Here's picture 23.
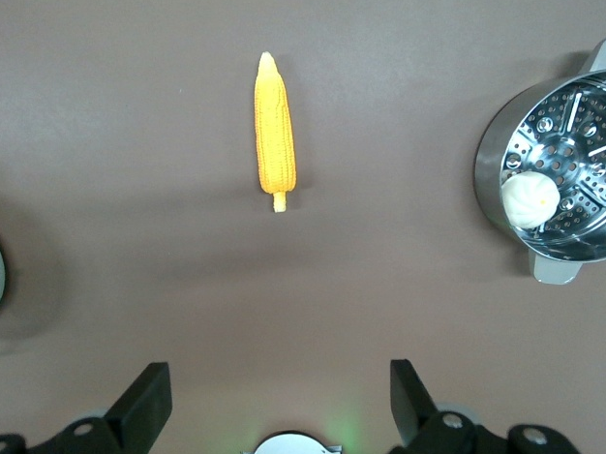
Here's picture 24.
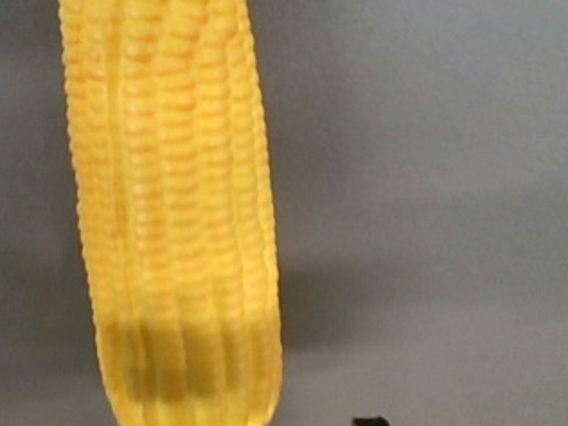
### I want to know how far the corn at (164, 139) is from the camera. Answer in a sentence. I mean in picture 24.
It's about 6.0 inches away.

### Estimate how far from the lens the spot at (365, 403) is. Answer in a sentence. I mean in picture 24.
It's about 9.2 inches away.

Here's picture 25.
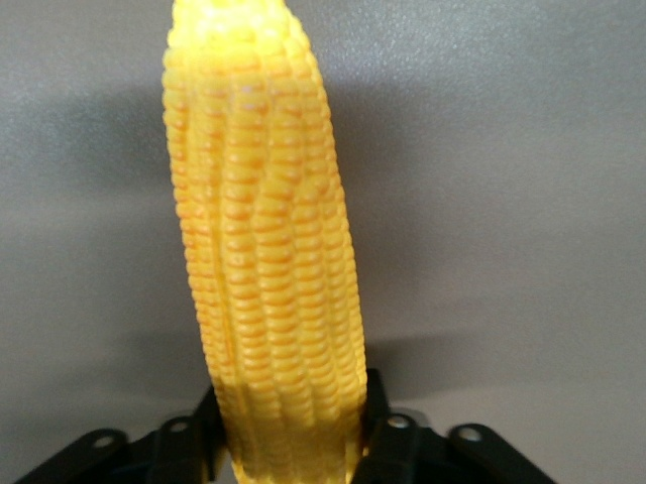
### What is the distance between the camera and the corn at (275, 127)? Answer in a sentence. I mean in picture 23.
It's 19.2 inches away.

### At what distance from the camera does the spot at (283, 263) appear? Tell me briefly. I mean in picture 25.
3.8 inches, roughly.

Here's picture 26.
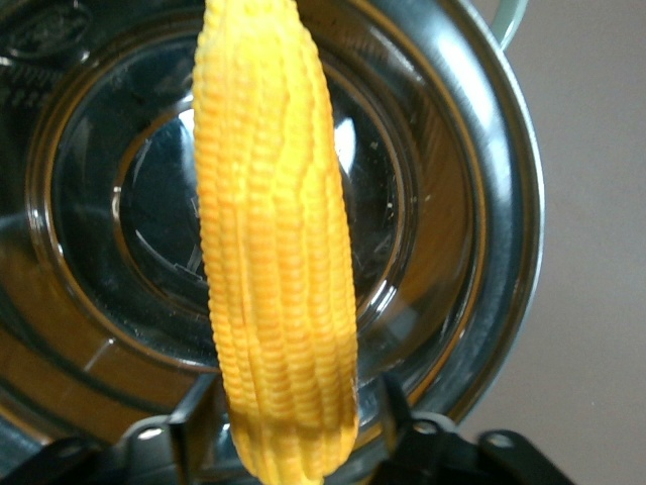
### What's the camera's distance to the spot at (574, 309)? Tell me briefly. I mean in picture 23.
About 23.1 inches from the camera.

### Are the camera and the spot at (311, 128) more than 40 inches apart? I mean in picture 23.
No

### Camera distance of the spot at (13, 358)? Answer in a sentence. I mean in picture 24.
I'd estimate 8.5 inches.

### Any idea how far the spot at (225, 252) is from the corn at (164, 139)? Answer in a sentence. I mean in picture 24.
It's about 1.2 inches.

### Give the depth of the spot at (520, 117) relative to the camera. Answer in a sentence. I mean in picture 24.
I'd estimate 7.8 inches.

